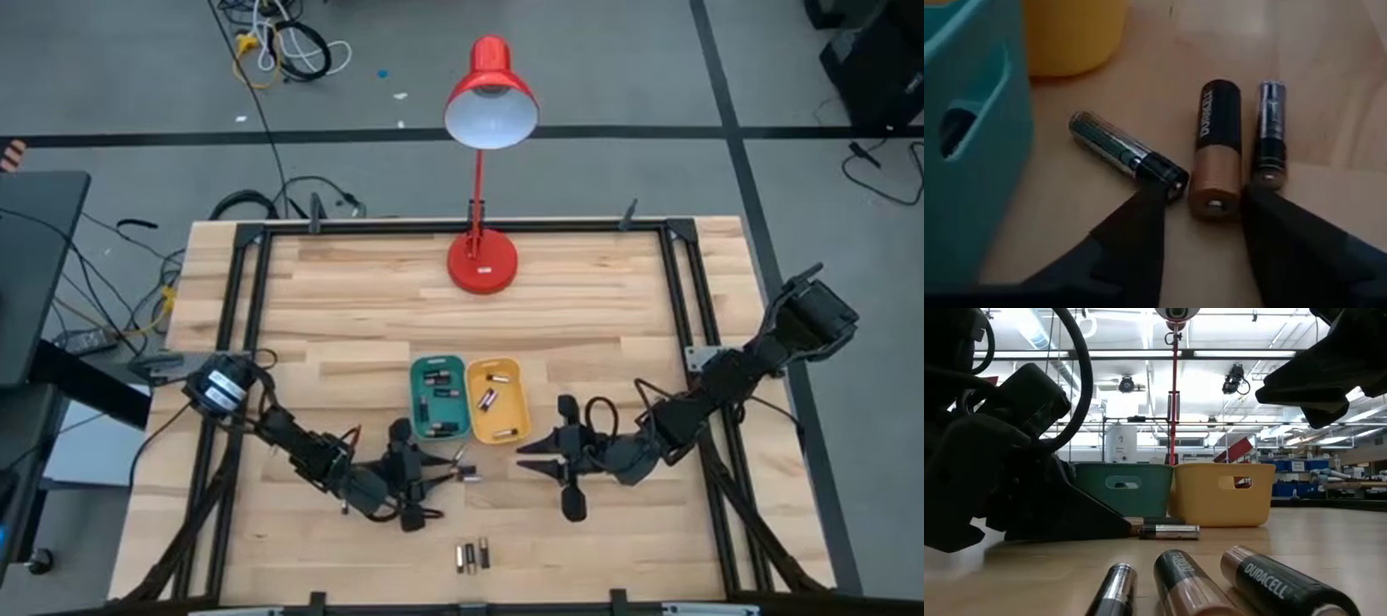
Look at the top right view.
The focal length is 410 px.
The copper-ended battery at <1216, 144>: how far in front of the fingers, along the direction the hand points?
approx. 0.010 metres
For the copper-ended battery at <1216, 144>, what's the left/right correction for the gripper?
right 0.004 metres
